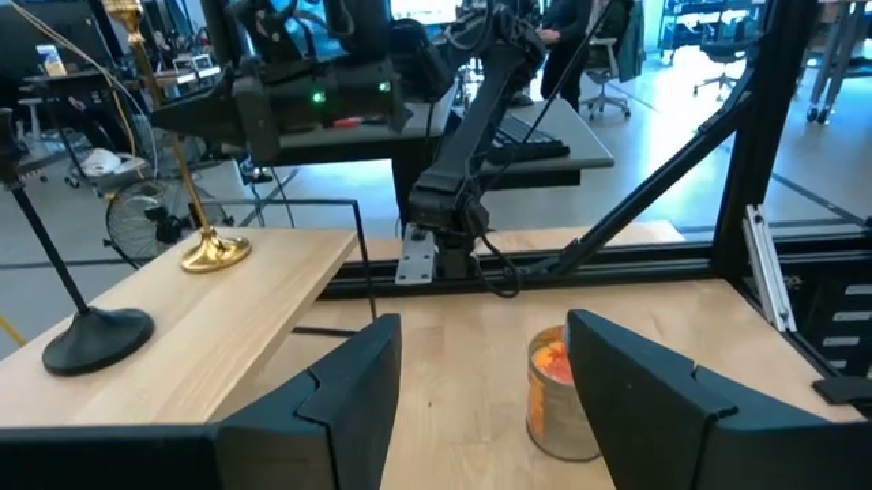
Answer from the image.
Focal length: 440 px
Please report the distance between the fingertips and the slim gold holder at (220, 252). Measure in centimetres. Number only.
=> 39.1
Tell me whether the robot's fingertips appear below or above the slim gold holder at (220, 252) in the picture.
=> below
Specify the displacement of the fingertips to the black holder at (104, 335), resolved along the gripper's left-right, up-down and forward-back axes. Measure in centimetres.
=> left: 25.1, down: 10.9 and forward: 17.6
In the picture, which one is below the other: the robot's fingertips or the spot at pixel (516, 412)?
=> the spot at pixel (516, 412)
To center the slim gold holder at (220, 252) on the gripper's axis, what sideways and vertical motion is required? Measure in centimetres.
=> left: 22.6 and down: 9.4
